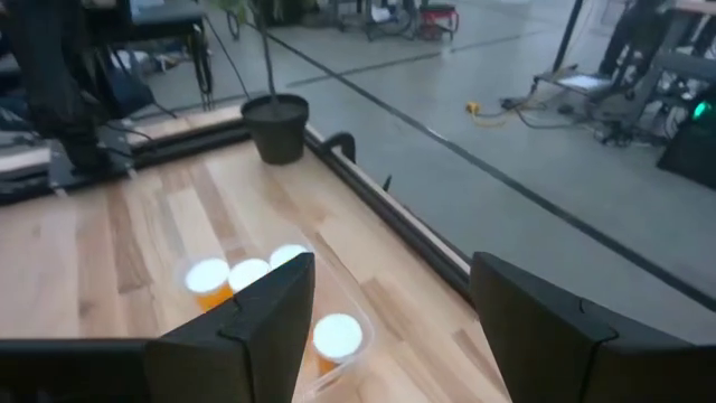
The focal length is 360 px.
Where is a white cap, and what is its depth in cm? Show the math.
Position in the image: (252, 269)
Endpoints: (229, 282), (264, 262)
Span in the image = √((264 - 229)² + (282 - 262)²) = 40 px
Actual span ≈ 4.1 cm
Distance = focal length · actual span / span in the image = 360 · 4.1 / 40 = 36.9 cm
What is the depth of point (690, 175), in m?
2.09
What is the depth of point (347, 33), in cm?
466.7
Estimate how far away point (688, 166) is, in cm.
207.8
